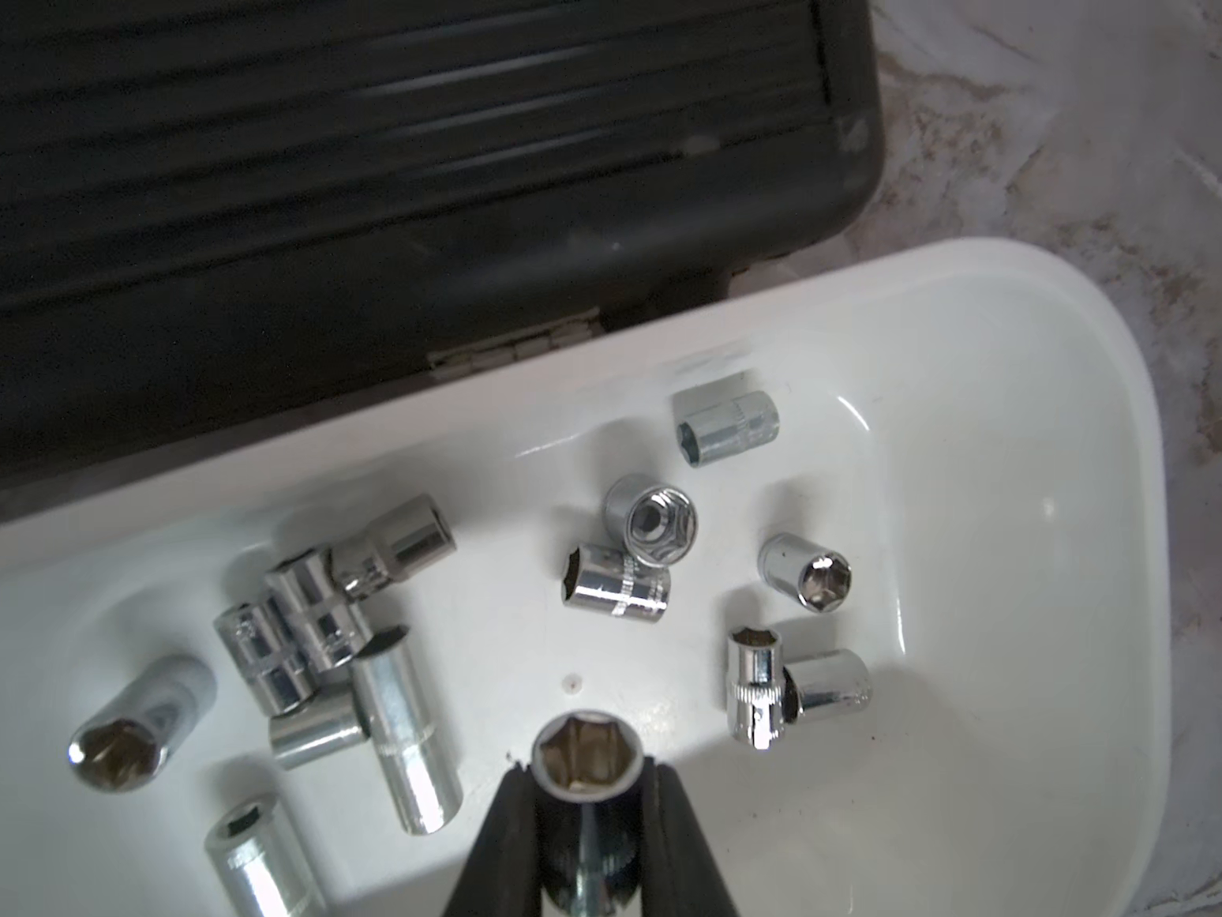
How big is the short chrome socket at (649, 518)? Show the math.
Real size ≈ 2.4 cm
Endpoints: (611, 489), (689, 548)
Size in pixels = √((689 - 611)² + (548 - 489)²) = 98 px
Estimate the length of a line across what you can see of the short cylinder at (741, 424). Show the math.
Real size ≈ 2.6 cm
Endpoints: (680, 445), (777, 412)
Size in pixels = √((777 - 680)² + (445 - 412)²) = 102 px
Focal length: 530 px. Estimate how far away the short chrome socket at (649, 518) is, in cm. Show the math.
Depth = focal length × real size / size in pixels = 530 × 2.4 / 98 = 13.0 cm
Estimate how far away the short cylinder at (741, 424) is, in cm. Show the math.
Depth = focal length × real size / size in pixels = 530 × 2.6 / 102 = 13.5 cm
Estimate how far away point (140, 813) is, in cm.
12.8
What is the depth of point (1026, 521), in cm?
12.0
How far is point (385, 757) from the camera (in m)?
0.14
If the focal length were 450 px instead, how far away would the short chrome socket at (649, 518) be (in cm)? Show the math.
Depth = focal length × real size / size in pixels = 450 × 2.4 / 98 = 11.0 cm
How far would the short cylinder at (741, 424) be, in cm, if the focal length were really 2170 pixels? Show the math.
Depth = focal length × real size / size in pixels = 2170 × 2.6 / 102 = 55.3 cm
